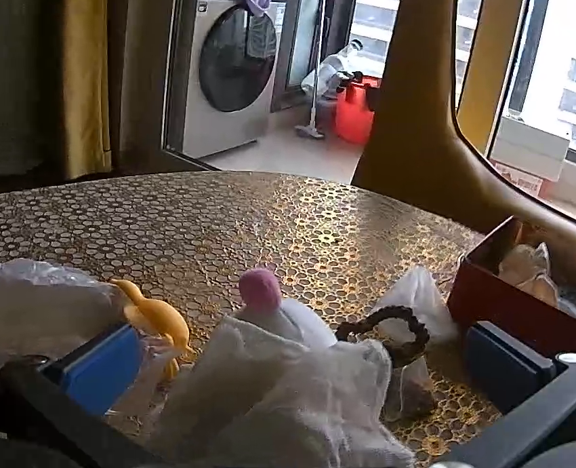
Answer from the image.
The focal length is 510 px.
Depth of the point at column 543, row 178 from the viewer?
217 cm

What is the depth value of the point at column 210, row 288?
48 cm

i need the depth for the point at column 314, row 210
66 cm

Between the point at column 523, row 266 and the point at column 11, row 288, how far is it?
51 cm

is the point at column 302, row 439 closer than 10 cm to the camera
no

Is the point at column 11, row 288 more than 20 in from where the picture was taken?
no

